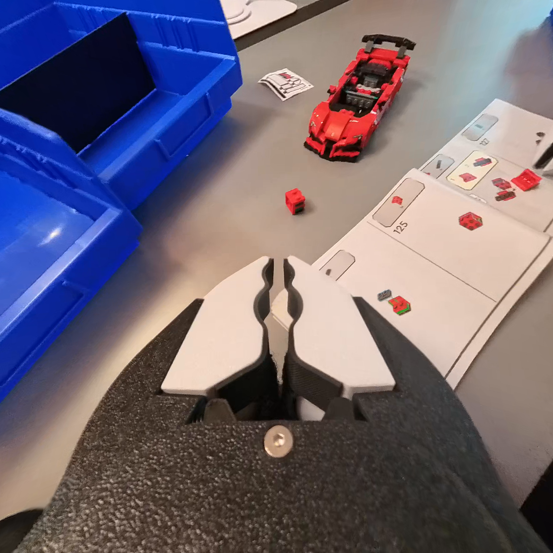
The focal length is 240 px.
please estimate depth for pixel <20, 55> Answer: About 30.7 centimetres
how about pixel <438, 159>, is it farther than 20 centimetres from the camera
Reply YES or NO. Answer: YES
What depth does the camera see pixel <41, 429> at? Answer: About 17.1 centimetres
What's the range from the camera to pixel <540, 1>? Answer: About 38.0 centimetres
